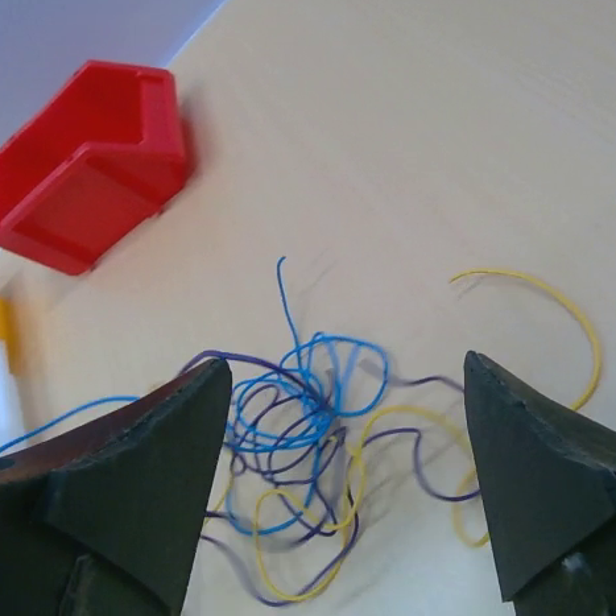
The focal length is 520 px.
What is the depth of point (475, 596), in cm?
20.1
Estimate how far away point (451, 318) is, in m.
0.251
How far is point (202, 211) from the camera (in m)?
0.398
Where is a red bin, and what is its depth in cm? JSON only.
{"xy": [99, 161], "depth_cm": 37.7}
